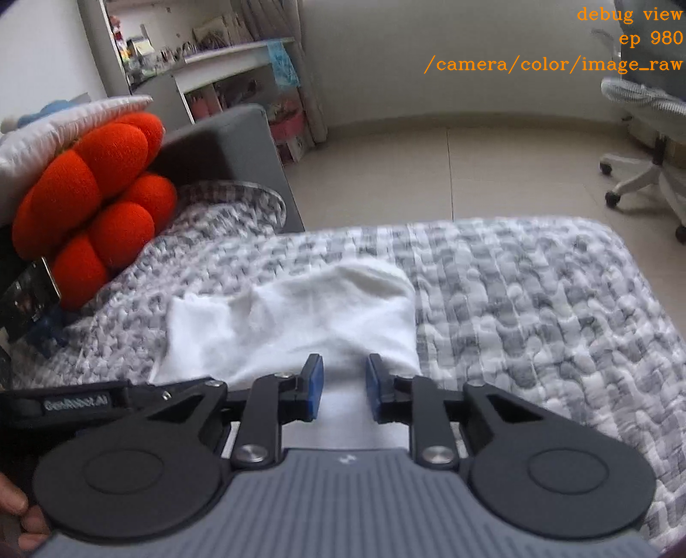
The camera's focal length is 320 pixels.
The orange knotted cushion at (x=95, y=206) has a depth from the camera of 38.6 cm.
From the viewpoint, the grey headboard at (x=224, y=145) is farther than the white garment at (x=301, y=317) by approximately 29.5 cm.
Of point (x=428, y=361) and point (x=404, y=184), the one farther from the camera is point (x=404, y=184).
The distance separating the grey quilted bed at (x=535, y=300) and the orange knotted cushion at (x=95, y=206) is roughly 59.0 cm.
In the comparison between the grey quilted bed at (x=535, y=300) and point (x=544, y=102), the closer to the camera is the grey quilted bed at (x=535, y=300).
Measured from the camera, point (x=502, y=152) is 131.3 cm away.
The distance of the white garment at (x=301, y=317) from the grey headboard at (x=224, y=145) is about 44.1 cm.
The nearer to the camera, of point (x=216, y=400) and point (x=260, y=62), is point (x=216, y=400).
